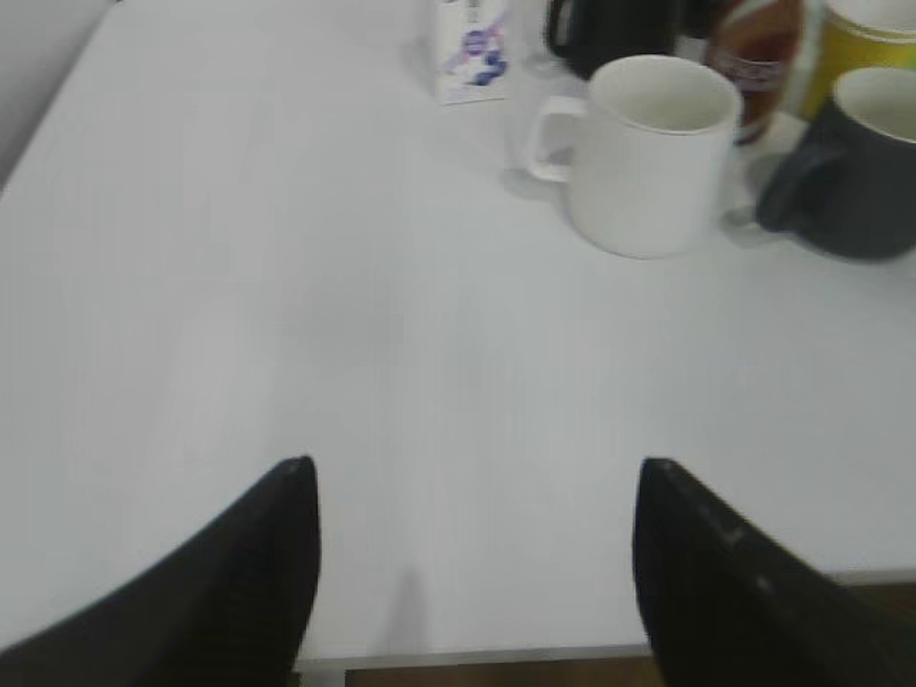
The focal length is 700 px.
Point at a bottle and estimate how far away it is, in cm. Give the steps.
Position in the image: (754, 42)
Opposite edges: (709, 51), (788, 77)
Apparent size = √((788 - 709)² + (77 - 51)²) = 83 px
Real size ≈ 5.4 cm
Distance from the camera = focal length · real size / apparent size = 700 · 5.4 / 83 = 45.5 cm
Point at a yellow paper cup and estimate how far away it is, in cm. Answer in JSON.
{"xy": [866, 32], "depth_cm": 45.8}
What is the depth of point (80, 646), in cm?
6.7
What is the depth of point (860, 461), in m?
0.329
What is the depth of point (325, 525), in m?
0.305
